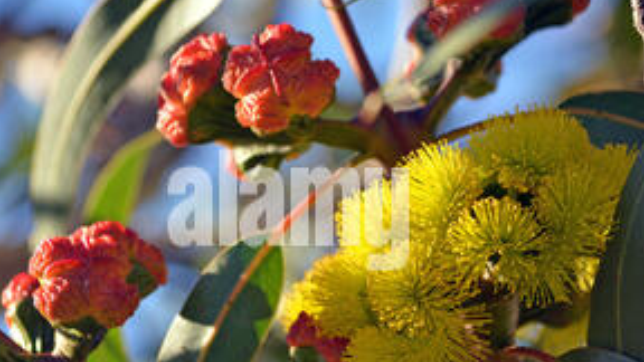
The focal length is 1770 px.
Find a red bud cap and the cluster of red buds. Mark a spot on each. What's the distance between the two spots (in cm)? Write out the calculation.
Red bud cap: at (95, 275), depth ≈ 39.2 cm
Cluster of red buds: at (41, 358), depth ≈ 39.7 cm
Offset across the image ≈ 2.2 cm
Depth offset = 39.7 − 39.2 = 0.5 cm
Straight-line distance = √(offset across the image² + depth offset²) = √(2.2² + 0.5²) = 2.3 cm
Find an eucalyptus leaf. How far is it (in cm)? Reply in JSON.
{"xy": [121, 52], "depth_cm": 50.9}
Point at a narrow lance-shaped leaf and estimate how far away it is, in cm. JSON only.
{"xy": [112, 349], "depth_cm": 50.2}
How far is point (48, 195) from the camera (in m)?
0.518
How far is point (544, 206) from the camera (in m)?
0.379
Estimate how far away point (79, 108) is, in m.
0.513
